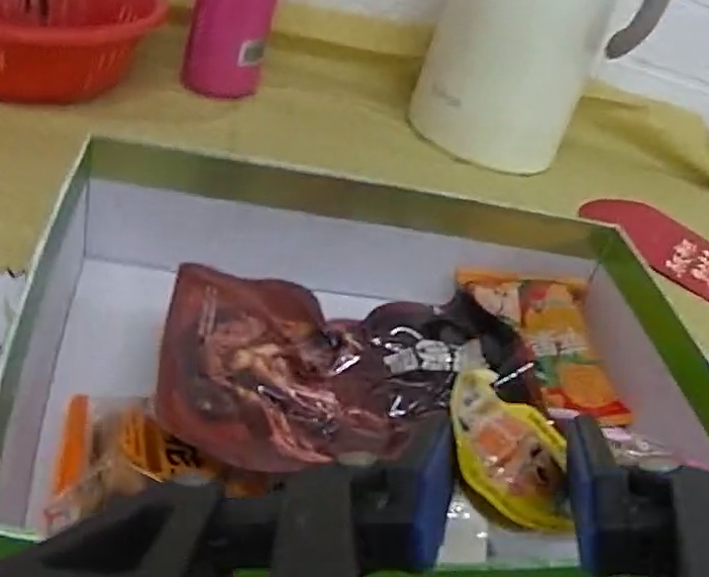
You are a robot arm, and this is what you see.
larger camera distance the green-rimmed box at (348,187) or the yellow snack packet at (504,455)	The green-rimmed box
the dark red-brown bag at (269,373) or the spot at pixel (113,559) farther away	The dark red-brown bag at (269,373)
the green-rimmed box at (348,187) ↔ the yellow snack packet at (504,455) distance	23.2 centimetres
